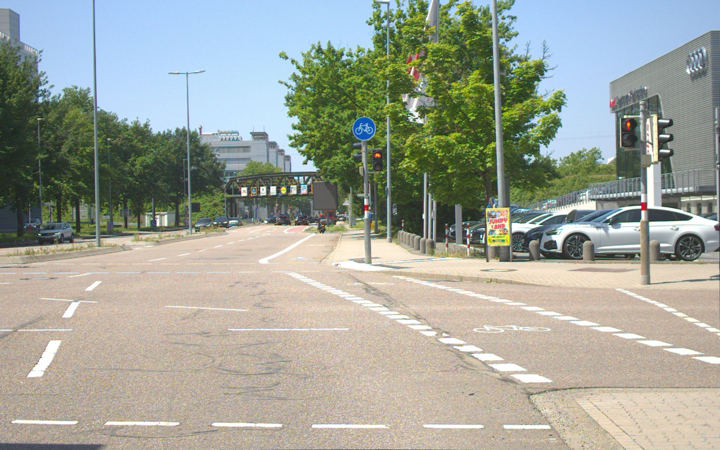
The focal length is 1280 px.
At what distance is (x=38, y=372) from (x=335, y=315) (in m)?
6.15

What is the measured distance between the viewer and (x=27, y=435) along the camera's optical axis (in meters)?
8.30

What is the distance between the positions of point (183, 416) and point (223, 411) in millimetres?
334

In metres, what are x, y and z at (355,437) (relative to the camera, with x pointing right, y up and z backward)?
(-0.01, -1.38, -8.26)

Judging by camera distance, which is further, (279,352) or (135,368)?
(279,352)

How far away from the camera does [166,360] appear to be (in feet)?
40.2

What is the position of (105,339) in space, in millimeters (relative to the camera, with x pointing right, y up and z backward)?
(-2754, -1299, -14055)

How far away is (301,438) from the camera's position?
8.22 metres

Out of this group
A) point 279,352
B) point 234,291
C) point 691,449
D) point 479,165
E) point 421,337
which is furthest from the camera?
point 479,165

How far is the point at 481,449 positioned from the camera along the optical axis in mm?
7895

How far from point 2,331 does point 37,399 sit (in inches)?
214

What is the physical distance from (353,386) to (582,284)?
14.0 metres

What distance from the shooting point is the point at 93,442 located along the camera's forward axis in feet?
26.3

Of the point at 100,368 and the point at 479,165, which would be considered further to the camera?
the point at 479,165

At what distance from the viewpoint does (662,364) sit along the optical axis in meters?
11.9

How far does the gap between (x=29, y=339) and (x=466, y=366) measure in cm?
521

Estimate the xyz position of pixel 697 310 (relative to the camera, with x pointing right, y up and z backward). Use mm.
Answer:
(4556, -1198, -17218)

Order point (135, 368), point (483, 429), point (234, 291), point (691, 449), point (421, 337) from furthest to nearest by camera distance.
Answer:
point (234, 291) > point (421, 337) > point (135, 368) > point (483, 429) > point (691, 449)

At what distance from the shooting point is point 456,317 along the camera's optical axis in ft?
53.5

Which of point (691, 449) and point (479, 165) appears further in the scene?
point (479, 165)

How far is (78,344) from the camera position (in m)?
13.6

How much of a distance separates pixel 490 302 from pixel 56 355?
8.13 m

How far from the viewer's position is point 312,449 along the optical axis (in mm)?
7855
